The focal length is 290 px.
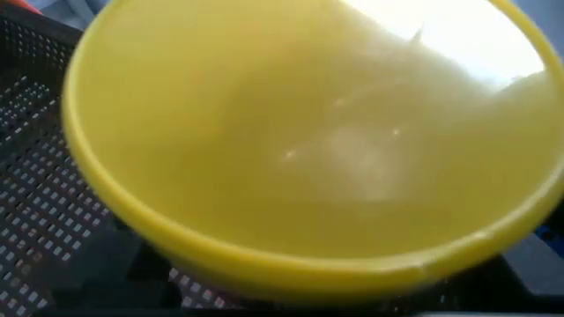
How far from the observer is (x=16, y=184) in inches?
11.19

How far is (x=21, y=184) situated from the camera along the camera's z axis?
28.3 cm

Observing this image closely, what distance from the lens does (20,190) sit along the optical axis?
28.2cm

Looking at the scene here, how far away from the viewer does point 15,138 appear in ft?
1.012

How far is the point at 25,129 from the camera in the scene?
31.5 cm
